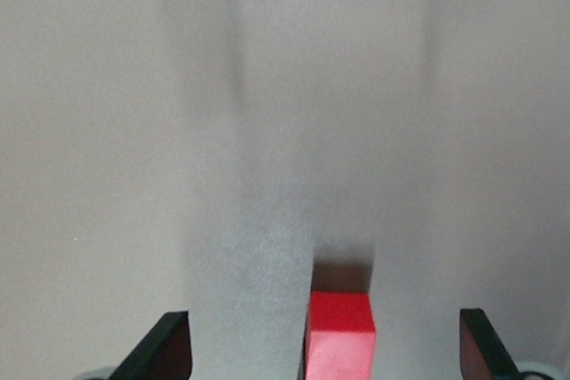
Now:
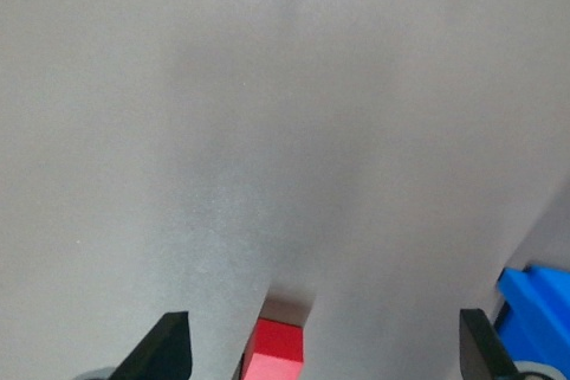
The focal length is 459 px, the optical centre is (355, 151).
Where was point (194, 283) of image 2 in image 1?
[223, 263]
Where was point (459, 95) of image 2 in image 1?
out of view
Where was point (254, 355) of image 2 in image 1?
[313, 335]
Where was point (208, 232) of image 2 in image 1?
[223, 195]
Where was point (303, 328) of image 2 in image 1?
[368, 293]
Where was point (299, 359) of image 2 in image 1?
[370, 329]
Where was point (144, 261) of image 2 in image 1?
[158, 247]
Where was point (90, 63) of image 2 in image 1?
[25, 8]
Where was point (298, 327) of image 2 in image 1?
[362, 293]
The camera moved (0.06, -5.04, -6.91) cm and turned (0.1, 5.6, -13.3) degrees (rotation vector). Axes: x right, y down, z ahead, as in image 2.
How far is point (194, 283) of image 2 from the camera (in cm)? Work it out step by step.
Same point in image 1: (223, 263)
Lens distortion: small
Corrected for the turn = (223, 263) rotated by (-0.1, -5.6, 13.3) degrees = (150, 228)
Shift in y = 228 - 283 = -55 px
Pixels from centre = 228 - 151 = 77 px
Depth = (focal length * move down - pixels from centre * move ahead) / shift = (459 * (-5.04) - 77 * (-6.91)) / (-55) = (-2313.36 - (-532.07)) / (-55) = -1781.29 / (-55) = 32.4 cm
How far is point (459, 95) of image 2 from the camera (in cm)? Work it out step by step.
Same point in image 1: out of view, so can't triangulate
Depth by eye: about 29.9 cm
